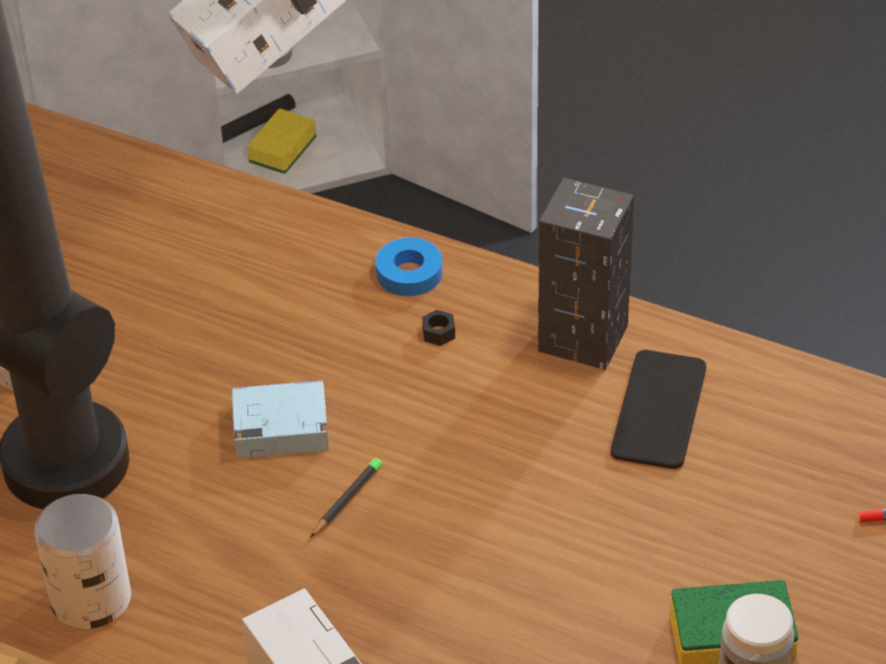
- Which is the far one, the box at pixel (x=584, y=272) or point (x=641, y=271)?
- Point (x=641, y=271)
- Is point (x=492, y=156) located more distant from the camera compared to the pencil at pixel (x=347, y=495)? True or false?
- True
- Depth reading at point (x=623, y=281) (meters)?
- 2.37 metres
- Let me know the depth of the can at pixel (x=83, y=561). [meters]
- 2.11 metres
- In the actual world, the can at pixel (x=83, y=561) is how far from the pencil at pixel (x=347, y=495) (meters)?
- 0.28 metres
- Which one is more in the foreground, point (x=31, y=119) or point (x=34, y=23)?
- Point (x=31, y=119)
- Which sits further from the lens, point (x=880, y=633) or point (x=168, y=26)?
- Point (x=168, y=26)
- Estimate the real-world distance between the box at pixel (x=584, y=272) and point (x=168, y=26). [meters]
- 1.16 metres
